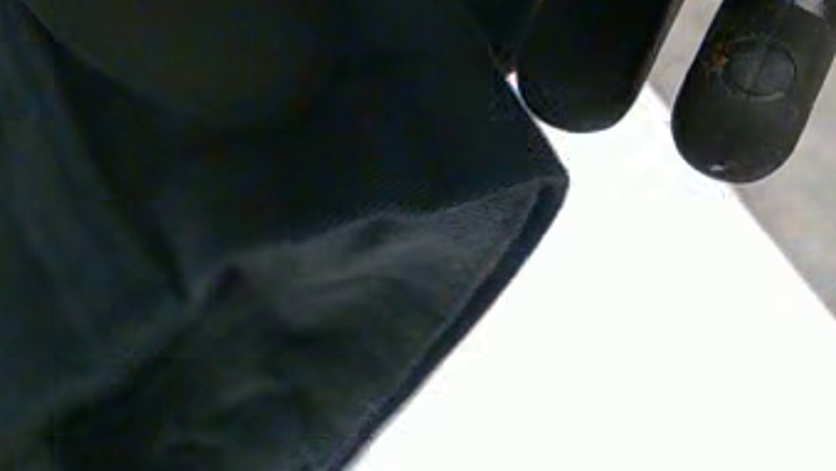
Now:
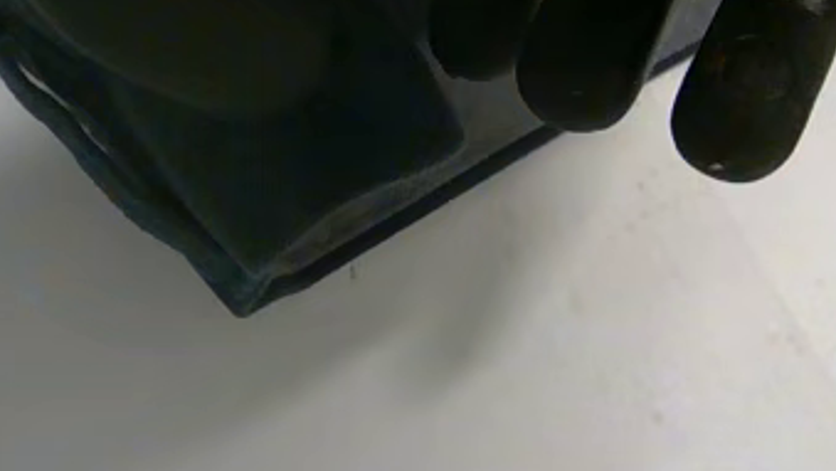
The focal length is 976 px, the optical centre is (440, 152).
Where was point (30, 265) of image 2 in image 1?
out of view
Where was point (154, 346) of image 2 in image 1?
out of view
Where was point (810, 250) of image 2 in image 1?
out of view
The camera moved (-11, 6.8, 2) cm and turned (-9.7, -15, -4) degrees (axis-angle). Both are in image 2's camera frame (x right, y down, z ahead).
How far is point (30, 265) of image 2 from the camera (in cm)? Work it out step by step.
Same point in image 1: out of view, so can't triangulate
Depth: about 15.6 cm
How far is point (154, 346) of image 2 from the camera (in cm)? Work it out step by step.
Same point in image 1: out of view, so can't triangulate
Depth: about 15.9 cm
